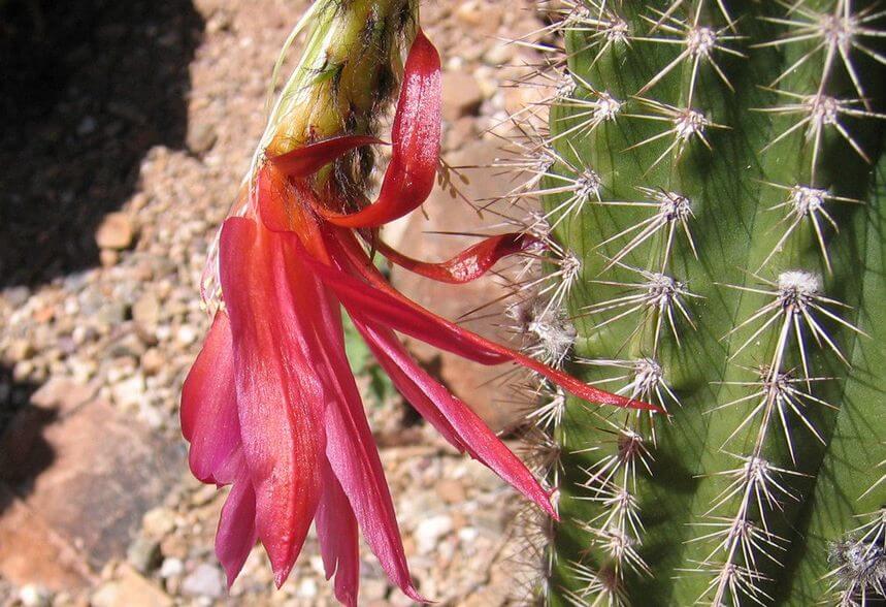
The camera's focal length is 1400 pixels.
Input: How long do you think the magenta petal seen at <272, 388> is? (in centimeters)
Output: 5.8
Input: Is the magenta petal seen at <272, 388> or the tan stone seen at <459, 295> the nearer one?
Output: magenta petal
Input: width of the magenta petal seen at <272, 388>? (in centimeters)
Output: 1.3
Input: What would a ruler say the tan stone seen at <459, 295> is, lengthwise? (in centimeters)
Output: 8.8
